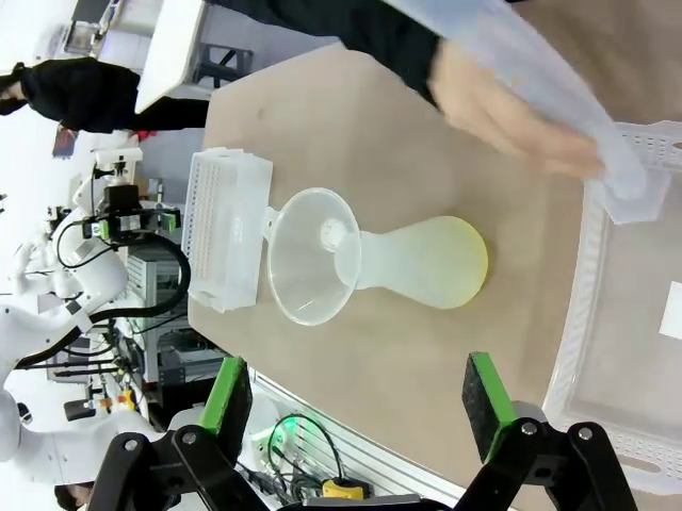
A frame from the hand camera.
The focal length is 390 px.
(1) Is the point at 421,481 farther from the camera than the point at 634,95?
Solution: Yes.
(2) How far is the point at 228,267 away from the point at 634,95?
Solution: 639 mm.
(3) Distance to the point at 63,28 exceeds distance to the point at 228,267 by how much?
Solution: 2061 mm.
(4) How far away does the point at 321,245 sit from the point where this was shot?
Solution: 317 mm.
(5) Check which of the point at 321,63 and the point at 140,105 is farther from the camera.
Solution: The point at 140,105.
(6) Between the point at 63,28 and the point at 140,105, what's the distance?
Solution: 3114 mm.
